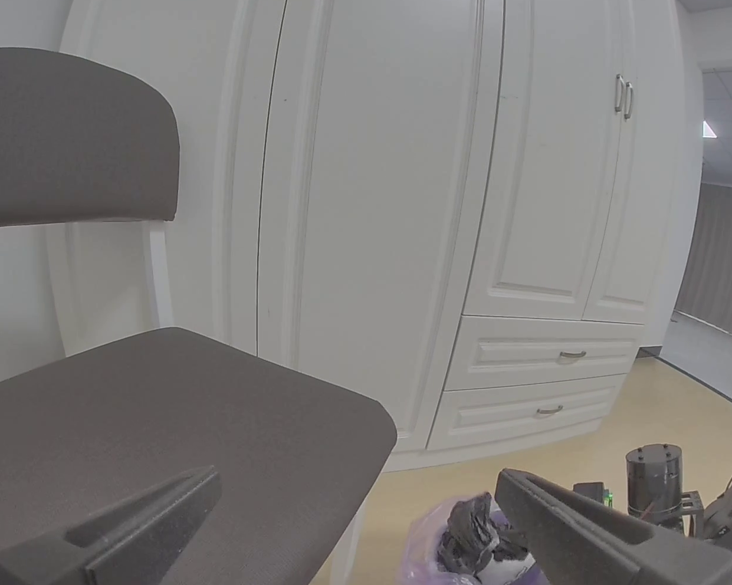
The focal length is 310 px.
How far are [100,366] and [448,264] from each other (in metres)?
0.566

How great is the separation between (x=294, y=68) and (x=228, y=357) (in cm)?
44.3

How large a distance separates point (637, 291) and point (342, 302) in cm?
91.2

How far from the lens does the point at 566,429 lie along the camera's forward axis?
2.839 ft

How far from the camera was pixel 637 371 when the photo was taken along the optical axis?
1573 mm

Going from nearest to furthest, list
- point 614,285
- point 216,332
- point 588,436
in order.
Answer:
point 216,332, point 614,285, point 588,436

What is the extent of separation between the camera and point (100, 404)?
206 millimetres

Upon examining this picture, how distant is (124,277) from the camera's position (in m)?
0.431

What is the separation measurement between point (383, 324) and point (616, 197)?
688 millimetres

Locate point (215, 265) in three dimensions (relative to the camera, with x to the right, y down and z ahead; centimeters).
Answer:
(-24.7, -4.8, 47.3)

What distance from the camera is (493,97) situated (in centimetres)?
50.8

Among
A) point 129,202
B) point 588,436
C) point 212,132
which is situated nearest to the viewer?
point 129,202

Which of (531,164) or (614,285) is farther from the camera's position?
(614,285)

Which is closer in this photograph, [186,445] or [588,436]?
[186,445]

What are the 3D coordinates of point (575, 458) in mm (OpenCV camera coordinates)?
(698, 528, 799)

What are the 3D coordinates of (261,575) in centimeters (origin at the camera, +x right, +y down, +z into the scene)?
(-5.4, 14.5, 11.2)

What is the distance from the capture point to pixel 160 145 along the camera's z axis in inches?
13.82

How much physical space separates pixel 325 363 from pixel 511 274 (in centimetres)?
42.9

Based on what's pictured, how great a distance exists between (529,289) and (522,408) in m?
0.351

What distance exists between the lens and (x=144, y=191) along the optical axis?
340mm

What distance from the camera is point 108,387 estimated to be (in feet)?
0.761

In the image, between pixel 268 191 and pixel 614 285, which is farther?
pixel 614 285

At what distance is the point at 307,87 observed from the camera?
17.12 inches
